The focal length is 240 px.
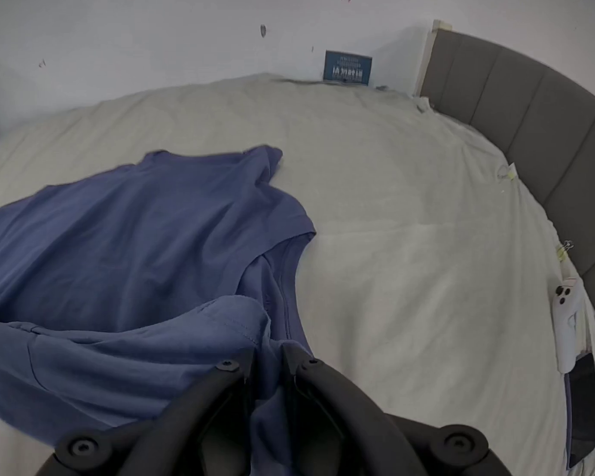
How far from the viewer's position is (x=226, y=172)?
279mm

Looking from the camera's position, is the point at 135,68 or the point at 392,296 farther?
the point at 135,68

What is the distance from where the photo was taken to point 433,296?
0.218 metres

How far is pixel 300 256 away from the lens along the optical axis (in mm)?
237

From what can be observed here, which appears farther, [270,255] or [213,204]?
[213,204]

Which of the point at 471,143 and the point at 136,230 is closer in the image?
the point at 136,230

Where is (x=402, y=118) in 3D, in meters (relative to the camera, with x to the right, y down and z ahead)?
(0.255, -0.282, 0.507)

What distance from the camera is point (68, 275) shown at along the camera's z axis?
0.184 meters

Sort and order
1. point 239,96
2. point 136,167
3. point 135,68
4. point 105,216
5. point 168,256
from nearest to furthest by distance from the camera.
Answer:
point 168,256 < point 105,216 < point 136,167 < point 239,96 < point 135,68

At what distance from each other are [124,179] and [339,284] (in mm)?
301

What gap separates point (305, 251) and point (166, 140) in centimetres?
33.0

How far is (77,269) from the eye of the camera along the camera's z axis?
0.191 metres

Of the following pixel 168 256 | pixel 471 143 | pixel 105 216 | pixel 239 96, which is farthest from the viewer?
pixel 239 96

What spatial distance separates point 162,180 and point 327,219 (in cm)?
20.9

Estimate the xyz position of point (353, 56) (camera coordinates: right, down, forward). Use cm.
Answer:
(22.2, -66.1, 72.5)

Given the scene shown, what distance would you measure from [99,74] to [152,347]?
1110 millimetres

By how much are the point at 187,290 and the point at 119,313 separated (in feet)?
0.227

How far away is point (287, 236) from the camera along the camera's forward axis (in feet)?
0.770

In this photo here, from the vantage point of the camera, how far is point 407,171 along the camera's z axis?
349 millimetres

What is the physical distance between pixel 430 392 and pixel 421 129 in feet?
1.656

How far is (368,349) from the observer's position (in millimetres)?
186

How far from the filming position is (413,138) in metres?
0.432

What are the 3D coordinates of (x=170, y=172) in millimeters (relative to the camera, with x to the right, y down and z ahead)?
(-162, -86, 279)
